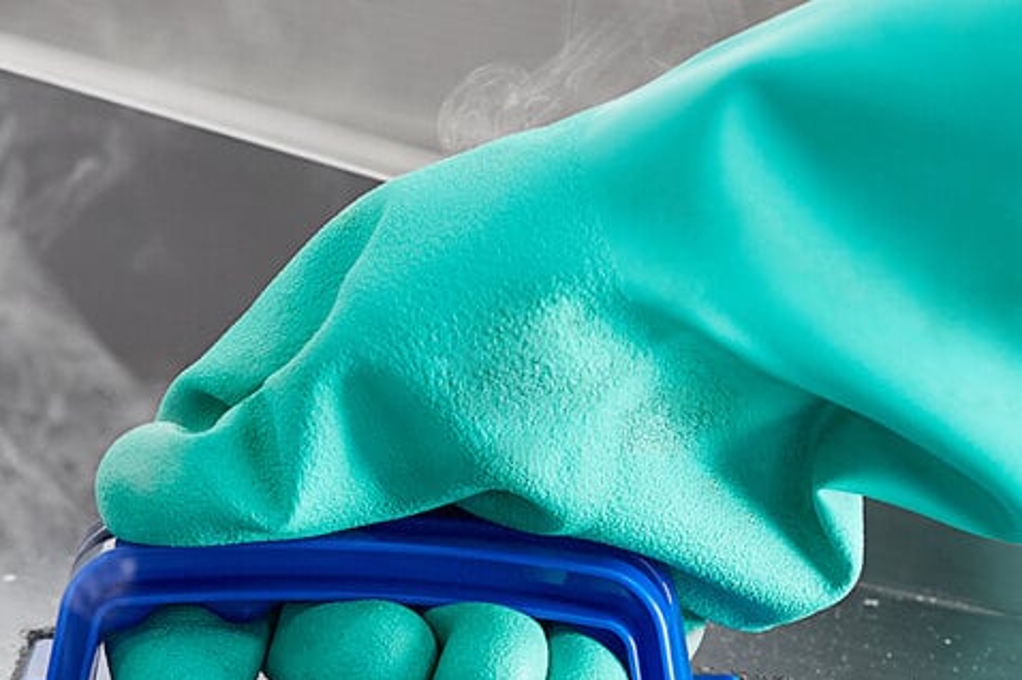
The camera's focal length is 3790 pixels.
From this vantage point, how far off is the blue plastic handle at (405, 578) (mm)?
approximately 646 mm
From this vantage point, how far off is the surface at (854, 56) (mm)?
approximately 597 mm
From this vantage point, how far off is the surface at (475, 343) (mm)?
approximately 616 mm
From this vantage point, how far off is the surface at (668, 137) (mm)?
approximately 603 mm
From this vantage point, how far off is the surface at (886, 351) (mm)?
approximately 611 mm
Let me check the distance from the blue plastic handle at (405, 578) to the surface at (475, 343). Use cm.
approximately 5.0 cm
